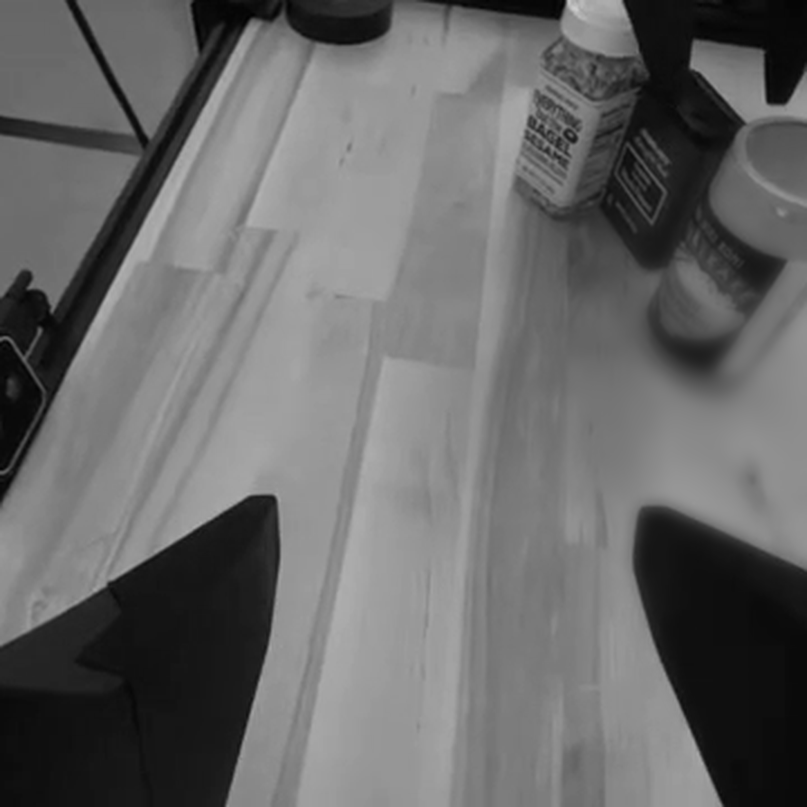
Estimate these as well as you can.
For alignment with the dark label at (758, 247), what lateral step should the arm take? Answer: right: 13.1 centimetres
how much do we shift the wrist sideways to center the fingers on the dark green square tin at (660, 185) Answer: right: 12.3 centimetres
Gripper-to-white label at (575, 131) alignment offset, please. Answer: right: 8.2 centimetres, up: 5.8 centimetres
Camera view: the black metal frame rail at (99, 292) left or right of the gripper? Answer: left
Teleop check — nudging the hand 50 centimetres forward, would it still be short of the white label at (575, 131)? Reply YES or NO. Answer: NO
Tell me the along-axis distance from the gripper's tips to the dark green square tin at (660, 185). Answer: approximately 28.2 centimetres
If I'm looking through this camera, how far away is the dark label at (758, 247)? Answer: approximately 27.9 centimetres
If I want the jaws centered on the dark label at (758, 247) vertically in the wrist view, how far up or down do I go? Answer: up: 1.5 centimetres
